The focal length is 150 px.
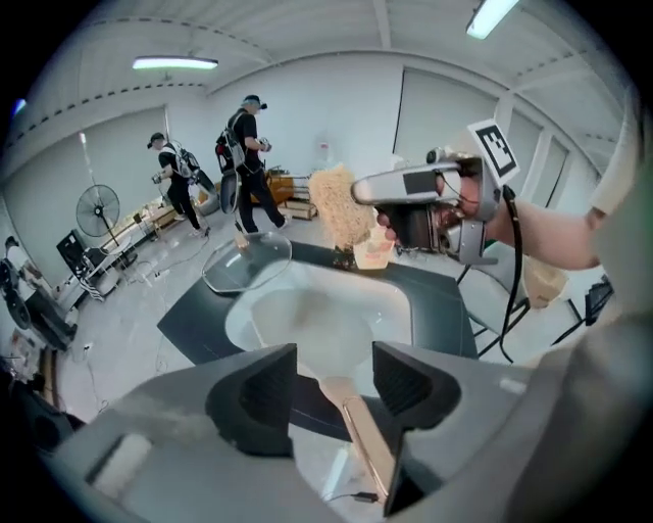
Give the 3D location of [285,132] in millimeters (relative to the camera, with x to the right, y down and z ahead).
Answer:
(-763, -2274, 2080)

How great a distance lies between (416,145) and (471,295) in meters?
2.221

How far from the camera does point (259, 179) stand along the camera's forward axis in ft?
4.544

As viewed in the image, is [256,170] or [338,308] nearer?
[338,308]

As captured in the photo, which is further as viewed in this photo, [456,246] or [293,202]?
[293,202]

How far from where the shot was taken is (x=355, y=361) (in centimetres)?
27.3

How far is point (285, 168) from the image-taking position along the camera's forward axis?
2.493 m

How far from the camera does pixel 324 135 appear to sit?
2004mm

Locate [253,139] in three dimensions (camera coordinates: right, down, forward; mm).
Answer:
(-712, -1178, 1108)

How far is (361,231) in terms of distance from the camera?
146mm

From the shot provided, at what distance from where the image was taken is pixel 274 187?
2247mm

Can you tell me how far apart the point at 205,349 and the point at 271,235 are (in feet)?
1.405

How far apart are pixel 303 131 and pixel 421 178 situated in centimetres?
288.8

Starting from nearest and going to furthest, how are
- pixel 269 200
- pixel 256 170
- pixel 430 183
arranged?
pixel 430 183, pixel 256 170, pixel 269 200

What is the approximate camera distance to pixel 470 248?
13.8 centimetres

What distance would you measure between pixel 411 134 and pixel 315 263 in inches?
104.10

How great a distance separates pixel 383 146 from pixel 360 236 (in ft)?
8.661

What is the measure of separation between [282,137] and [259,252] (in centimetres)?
280.0

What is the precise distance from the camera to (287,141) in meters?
2.174

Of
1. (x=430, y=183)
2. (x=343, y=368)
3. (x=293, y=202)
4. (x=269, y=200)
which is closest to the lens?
(x=430, y=183)

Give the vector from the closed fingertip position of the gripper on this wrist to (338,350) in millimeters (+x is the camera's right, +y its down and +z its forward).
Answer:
(9, 119, 179)

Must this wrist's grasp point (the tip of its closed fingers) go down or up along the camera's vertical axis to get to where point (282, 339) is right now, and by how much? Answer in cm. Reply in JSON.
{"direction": "down", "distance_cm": 10.2}

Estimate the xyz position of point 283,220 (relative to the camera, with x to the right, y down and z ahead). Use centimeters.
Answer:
(-65.1, -63.5, 204.0)

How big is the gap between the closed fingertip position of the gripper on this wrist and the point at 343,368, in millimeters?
209

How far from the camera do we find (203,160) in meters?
2.454

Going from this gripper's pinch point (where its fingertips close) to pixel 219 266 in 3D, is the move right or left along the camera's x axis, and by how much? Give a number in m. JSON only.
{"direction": "left", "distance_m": 0.361}

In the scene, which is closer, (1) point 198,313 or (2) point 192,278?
(1) point 198,313
